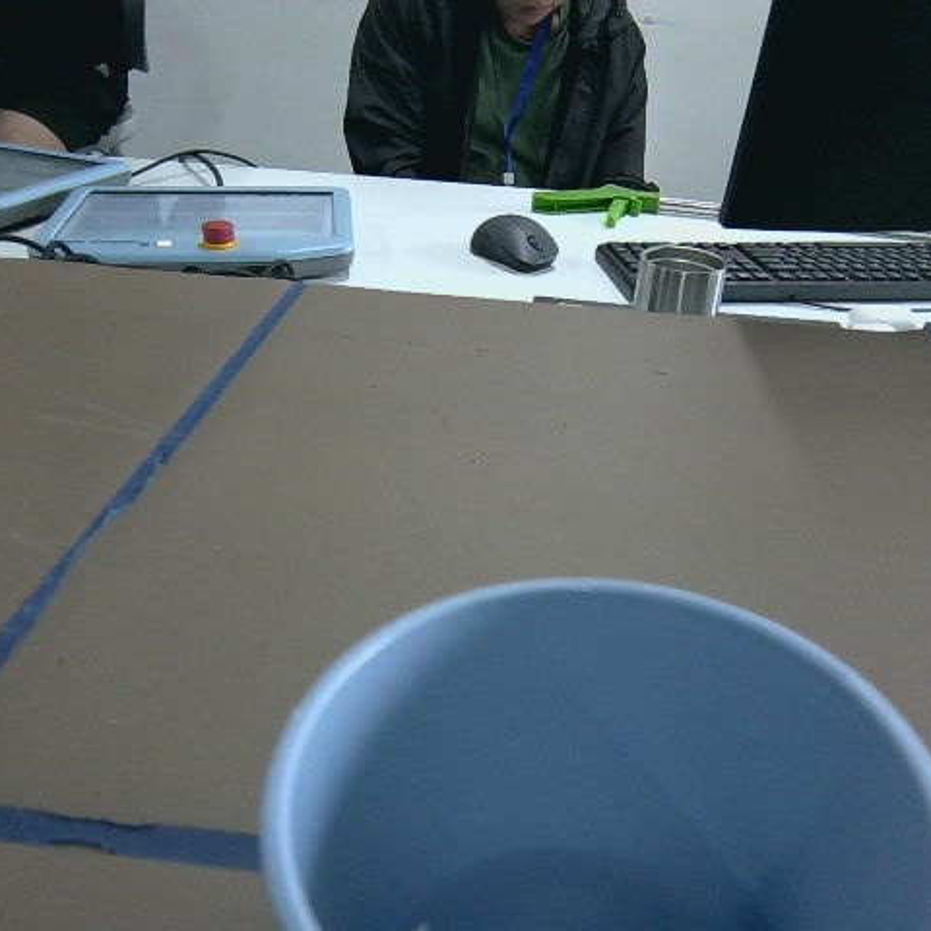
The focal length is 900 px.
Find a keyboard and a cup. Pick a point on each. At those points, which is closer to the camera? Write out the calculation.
Keyboard: at (823, 272), depth ≈ 91.5 cm
Cup: at (679, 280), depth ≈ 58.4 cm
Comparison: 58.4 < 91.5
Closer: cup
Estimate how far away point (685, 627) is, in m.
0.18
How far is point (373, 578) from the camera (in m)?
0.33
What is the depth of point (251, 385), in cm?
45.1
